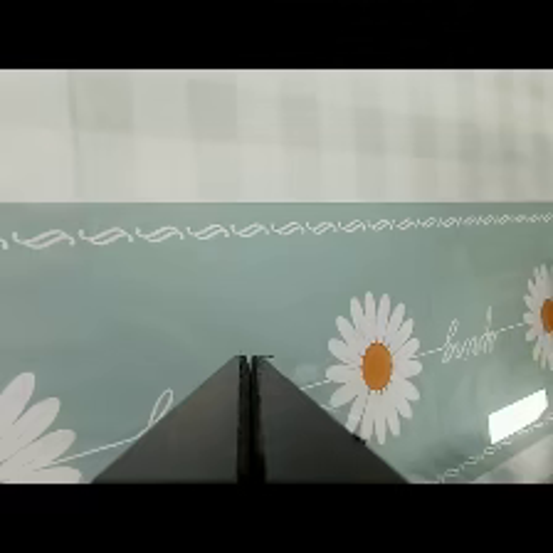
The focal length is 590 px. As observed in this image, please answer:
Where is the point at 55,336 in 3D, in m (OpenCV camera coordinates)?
(-0.105, 0.026, 0.307)

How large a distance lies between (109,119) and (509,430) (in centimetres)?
49.6

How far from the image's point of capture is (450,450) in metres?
0.53

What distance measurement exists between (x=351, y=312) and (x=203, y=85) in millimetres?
199

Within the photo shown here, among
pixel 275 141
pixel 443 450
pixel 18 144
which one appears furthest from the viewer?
pixel 443 450

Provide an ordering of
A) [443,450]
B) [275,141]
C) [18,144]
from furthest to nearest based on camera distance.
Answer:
[443,450]
[275,141]
[18,144]

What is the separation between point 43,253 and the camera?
304 mm

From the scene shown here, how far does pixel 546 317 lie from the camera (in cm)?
66.5

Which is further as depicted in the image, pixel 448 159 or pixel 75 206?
pixel 448 159

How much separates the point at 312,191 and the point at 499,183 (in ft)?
0.90

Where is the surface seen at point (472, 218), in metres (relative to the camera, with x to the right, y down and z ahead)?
(0.207, -0.065, 0.572)

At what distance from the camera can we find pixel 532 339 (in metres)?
0.64

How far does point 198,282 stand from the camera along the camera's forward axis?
365mm

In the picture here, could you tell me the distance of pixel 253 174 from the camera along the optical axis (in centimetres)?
39.7

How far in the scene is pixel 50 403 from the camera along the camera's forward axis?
0.997 ft

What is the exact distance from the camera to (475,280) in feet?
1.88

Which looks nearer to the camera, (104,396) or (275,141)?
(104,396)

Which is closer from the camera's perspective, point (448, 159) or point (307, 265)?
point (307, 265)

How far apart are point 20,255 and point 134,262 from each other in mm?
63

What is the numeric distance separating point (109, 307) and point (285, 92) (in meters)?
0.20

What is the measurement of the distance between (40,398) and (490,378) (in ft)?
1.45

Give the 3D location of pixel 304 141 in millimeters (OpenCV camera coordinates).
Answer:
(34, -104, 429)

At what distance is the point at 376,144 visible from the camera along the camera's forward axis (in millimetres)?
482
